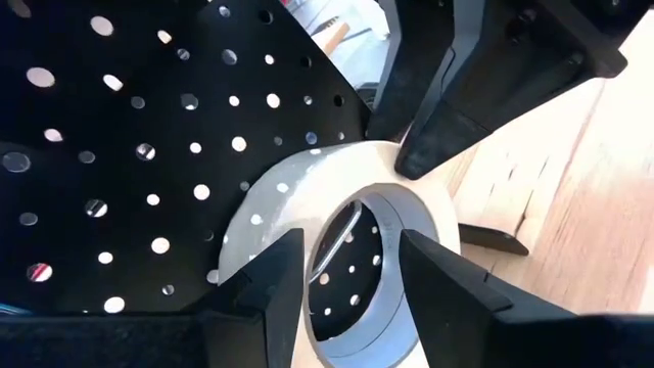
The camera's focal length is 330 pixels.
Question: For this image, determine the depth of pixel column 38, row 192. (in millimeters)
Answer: around 104 mm

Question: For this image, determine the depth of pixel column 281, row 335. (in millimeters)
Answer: around 68 mm

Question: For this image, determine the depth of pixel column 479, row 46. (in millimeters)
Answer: around 106 mm

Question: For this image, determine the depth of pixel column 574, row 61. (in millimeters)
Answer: around 106 mm

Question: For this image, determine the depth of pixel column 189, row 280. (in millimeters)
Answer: around 126 mm

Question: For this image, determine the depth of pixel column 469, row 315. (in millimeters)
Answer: around 67 mm

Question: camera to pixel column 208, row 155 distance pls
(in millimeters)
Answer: around 132 mm

